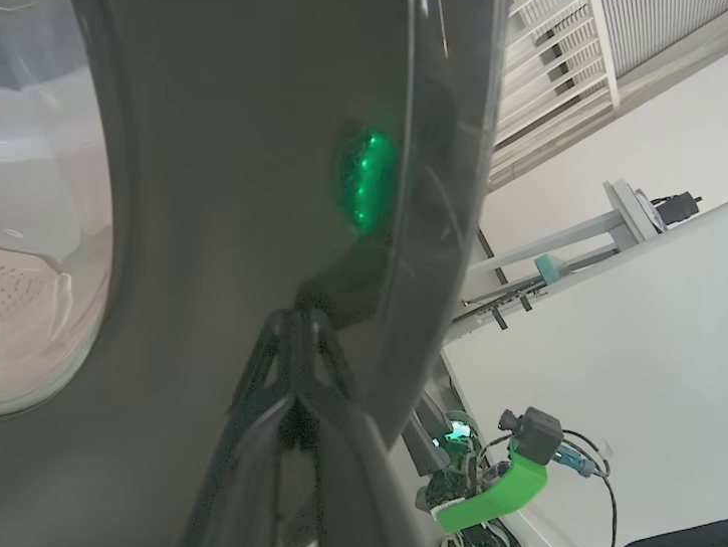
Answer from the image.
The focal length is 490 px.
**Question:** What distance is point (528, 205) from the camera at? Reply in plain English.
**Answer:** Point (528, 205) appears at a camera distance of 2.60 m.

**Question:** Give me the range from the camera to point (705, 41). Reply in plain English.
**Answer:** Point (705, 41) lies at roughly 2.32 m from the camera.

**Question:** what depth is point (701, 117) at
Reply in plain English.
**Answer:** The distance between the camera and point (701, 117) comes out to 2.32 m.

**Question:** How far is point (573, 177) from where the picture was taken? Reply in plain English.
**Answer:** In camera coordinates, point (573, 177) has a depth of 2.53 m.

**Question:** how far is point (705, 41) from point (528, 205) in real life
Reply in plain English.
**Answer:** Going straight from point (528, 205) to point (705, 41) covers 1.02 m.

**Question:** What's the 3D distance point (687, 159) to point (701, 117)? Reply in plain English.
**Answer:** From point (687, 159) to point (701, 117) it is 0.19 m.

